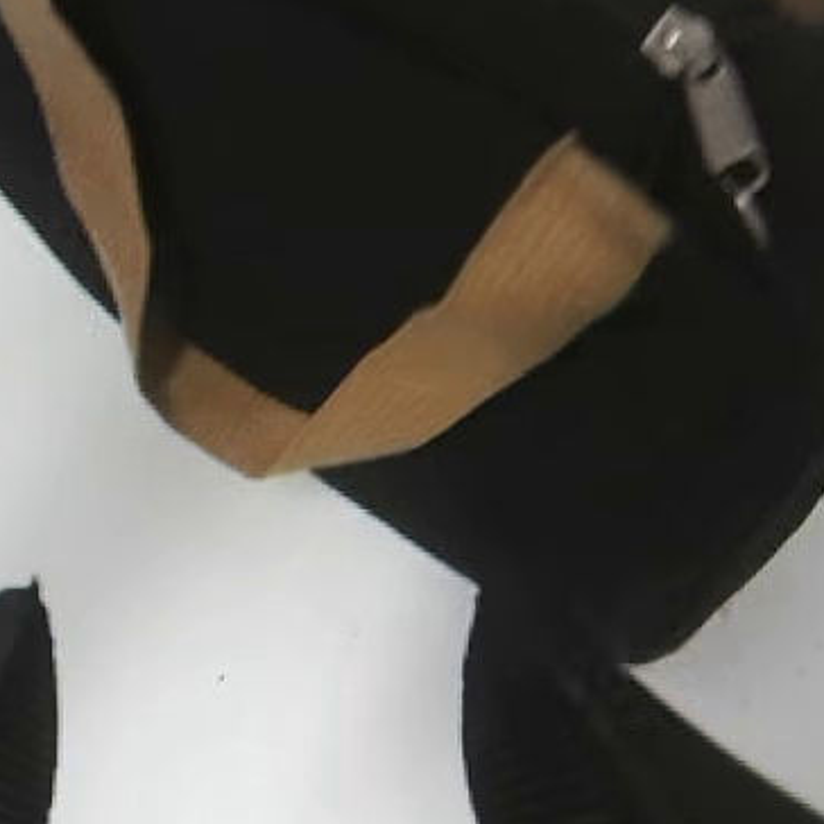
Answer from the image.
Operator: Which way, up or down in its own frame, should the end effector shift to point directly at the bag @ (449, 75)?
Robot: up
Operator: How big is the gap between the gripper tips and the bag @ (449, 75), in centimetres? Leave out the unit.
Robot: 11.5
